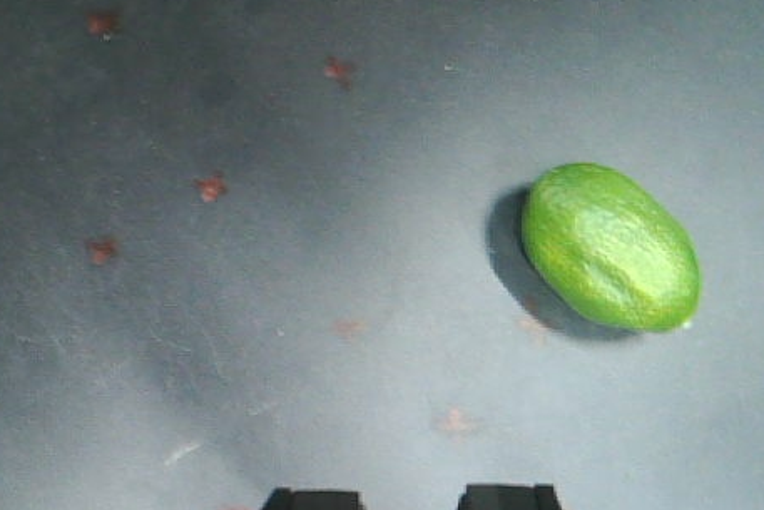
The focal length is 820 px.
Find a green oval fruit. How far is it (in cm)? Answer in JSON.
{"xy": [607, 246], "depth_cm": 31.4}
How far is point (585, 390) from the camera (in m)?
0.355
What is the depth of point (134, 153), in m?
0.327
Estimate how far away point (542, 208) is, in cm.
32.2
